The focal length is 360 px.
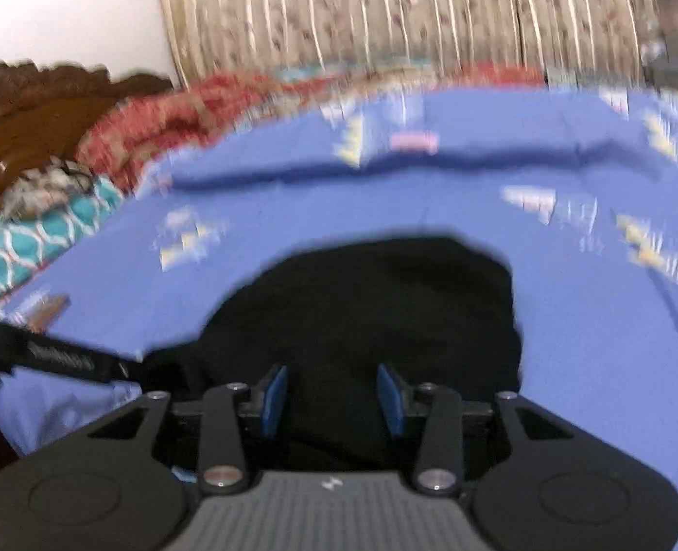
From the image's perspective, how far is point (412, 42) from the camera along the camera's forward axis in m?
1.090

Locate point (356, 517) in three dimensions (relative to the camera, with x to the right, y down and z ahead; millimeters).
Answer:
(3, 37, 46)

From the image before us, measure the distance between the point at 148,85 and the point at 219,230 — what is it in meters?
1.115

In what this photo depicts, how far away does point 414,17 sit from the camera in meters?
1.025

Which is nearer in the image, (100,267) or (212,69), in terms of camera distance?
(100,267)

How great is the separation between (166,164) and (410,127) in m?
0.658

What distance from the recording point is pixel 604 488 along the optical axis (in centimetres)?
4.2

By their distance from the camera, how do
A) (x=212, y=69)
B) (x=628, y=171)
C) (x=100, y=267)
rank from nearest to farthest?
(x=628, y=171), (x=100, y=267), (x=212, y=69)

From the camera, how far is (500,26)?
3.095 feet

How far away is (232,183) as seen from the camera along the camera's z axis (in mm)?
712

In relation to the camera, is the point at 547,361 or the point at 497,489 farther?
the point at 547,361

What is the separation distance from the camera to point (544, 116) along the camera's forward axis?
1.673ft

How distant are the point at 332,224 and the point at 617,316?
1.221 ft

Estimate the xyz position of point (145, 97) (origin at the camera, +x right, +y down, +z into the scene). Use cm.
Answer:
(-77.3, -72.2, 117.7)

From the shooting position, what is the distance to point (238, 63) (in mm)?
1312

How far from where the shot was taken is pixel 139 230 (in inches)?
26.02

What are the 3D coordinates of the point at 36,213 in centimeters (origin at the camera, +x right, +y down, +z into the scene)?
(-69.8, -14.8, 61.1)

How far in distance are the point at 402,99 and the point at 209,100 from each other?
627mm

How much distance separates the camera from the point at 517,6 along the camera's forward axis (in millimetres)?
869

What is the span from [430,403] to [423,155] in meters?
0.529

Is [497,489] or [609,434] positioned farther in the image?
[609,434]

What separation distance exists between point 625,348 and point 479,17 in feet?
4.051

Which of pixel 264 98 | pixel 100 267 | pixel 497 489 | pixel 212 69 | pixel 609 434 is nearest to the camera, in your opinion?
pixel 497 489
